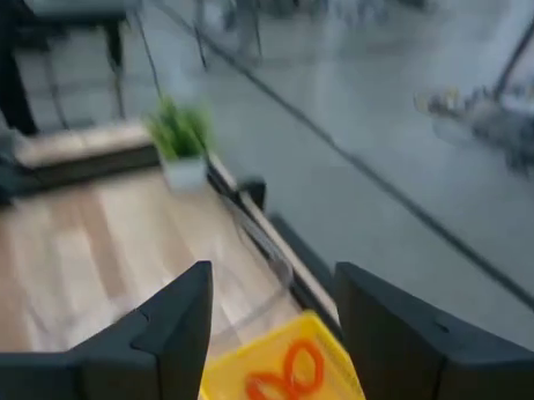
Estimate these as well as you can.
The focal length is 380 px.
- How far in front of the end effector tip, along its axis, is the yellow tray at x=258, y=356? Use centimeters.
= 24.0
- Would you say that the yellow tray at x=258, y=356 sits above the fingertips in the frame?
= no
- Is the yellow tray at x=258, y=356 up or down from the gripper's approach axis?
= down
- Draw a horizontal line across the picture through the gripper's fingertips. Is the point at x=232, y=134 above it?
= yes
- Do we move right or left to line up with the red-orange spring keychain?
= right
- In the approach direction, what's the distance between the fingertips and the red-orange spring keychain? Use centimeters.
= 21.8
